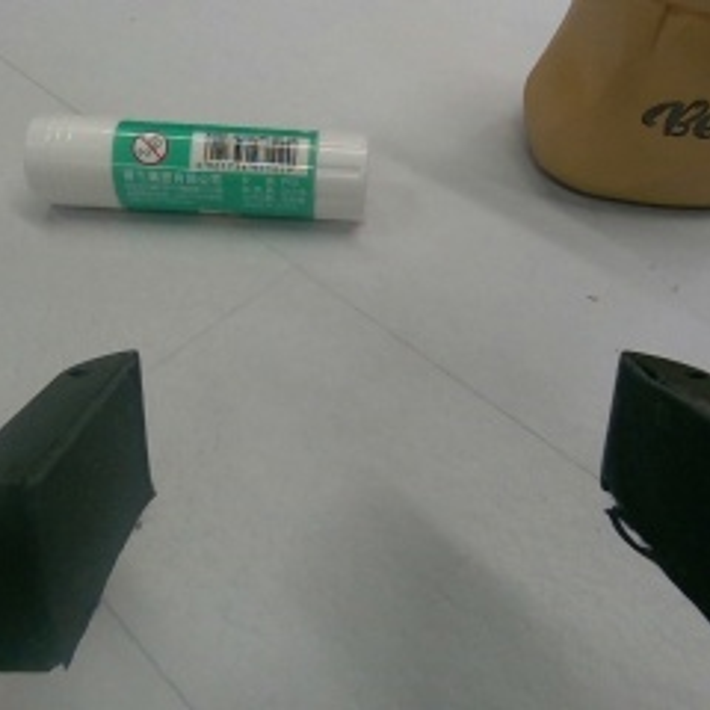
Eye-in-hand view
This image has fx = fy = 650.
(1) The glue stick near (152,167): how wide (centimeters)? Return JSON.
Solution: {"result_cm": 2.4}
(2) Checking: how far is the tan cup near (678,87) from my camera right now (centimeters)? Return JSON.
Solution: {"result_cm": 17.1}
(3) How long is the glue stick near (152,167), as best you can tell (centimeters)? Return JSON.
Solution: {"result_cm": 9.5}
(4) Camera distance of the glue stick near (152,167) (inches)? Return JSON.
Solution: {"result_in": 7.0}
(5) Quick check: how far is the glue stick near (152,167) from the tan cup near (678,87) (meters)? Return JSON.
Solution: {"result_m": 0.144}
